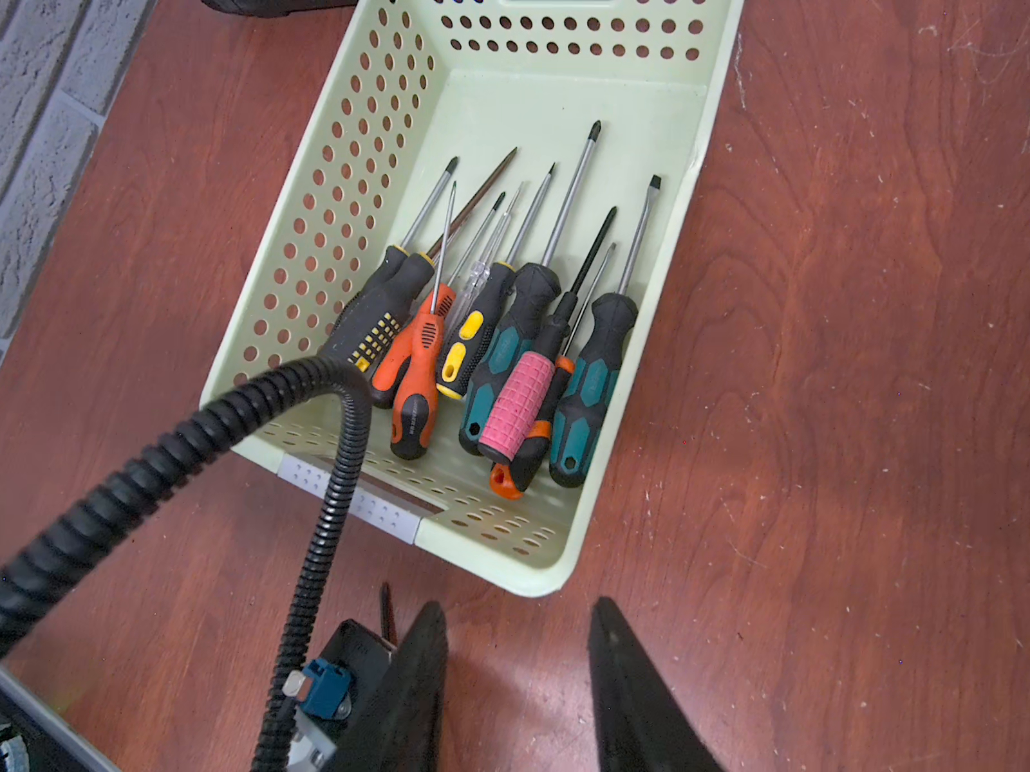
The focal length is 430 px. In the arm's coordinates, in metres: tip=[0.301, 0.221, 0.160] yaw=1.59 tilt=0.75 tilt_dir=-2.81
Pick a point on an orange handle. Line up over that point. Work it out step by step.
Orange handle: pixel (415, 374)
Spot straight below the gripper: (606, 550)
Error right in the picture ≈ -0.108 m
Error up in the picture ≈ 0.093 m
Picture right, in the arm's axes = (cos(yaw), sin(yaw)) = (cos(1.59), sin(1.59)) = (-0.019, 1.000)
Picture up, in the arm's axes = (-sin(yaw), cos(yaw)) = (-1.000, -0.019)
Move = error right × picture right + error up × picture up = -0.108 × (-0.019, 1.000) + 0.093 × (-1.000, -0.019) = (-0.091, -0.110) m
Goal = tip + move = (0.301, 0.221) + (-0.091, -0.110) = (0.210, 0.111) m
Distance to move = √((-0.091)² + (-0.110)²) = 0.143 m
Lined up before moving (within 0.02 m)? 0.143 ≥ 0.02, so no
